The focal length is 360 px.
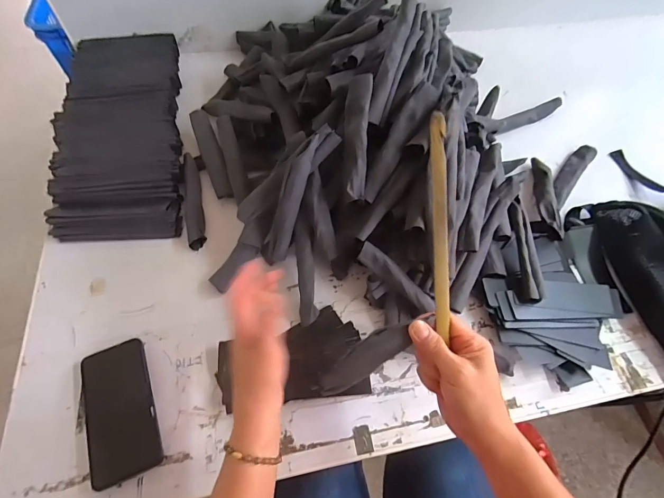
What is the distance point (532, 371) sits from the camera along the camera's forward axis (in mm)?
507

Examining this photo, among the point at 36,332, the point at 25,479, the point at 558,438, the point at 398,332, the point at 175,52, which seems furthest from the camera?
the point at 558,438

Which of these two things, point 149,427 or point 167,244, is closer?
point 149,427

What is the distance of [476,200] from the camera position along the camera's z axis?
53.2 cm

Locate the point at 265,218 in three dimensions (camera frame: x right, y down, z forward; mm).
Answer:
(-100, -47, 540)

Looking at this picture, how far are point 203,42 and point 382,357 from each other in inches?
32.19

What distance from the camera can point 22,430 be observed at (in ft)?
1.452

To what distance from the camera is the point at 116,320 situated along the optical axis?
0.520 m

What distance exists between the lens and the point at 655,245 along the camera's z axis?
553mm

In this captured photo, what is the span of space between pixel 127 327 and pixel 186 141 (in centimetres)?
37.7

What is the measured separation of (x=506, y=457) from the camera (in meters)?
0.316

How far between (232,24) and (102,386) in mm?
769

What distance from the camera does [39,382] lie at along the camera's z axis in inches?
18.59

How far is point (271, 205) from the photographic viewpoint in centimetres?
53.6

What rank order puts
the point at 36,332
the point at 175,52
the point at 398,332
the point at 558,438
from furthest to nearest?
the point at 558,438, the point at 175,52, the point at 36,332, the point at 398,332

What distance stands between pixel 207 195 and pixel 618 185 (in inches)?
30.24

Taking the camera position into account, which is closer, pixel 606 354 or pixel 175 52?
pixel 606 354

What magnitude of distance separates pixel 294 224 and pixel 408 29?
0.321 m

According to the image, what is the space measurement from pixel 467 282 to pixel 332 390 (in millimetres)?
274

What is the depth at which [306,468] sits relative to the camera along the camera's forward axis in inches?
17.48

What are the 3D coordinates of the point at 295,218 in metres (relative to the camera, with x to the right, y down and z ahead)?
(-0.054, -0.045, 0.524)

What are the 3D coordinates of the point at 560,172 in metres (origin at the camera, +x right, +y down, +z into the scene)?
(0.439, -0.147, 0.689)

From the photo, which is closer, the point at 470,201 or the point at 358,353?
the point at 358,353
